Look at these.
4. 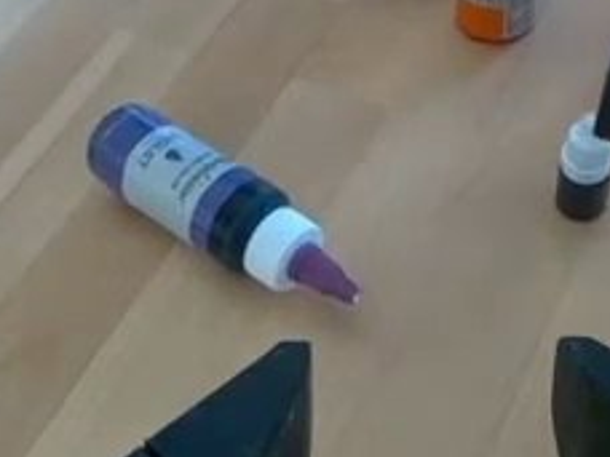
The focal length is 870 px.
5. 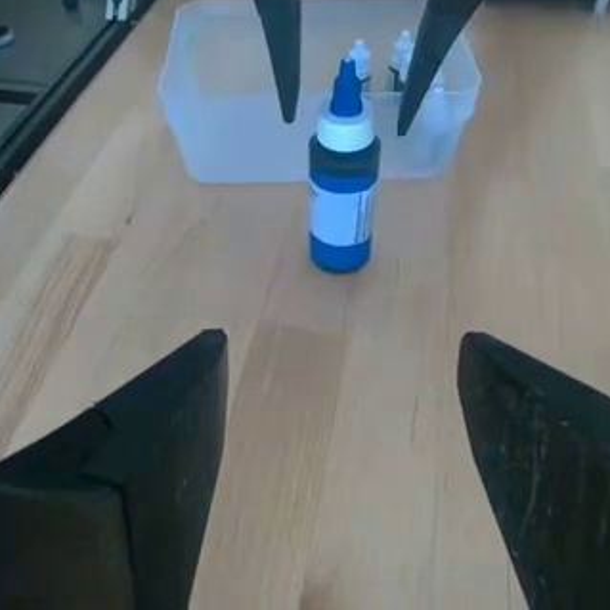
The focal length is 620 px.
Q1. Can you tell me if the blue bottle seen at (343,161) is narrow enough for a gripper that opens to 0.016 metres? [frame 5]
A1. no

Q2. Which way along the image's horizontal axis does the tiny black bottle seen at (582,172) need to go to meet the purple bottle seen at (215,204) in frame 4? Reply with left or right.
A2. left

